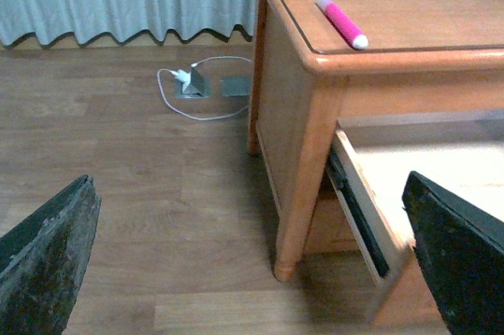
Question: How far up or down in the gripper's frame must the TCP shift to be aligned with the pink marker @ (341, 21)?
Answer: 50 millimetres down

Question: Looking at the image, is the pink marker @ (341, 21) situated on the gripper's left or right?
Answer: Right

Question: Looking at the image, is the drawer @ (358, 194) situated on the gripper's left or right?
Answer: Right

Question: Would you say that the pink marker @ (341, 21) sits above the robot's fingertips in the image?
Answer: Yes

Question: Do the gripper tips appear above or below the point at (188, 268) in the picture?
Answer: Above

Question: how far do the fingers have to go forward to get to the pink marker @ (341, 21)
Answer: 337 millimetres

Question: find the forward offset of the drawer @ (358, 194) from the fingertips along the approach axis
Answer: 241 millimetres

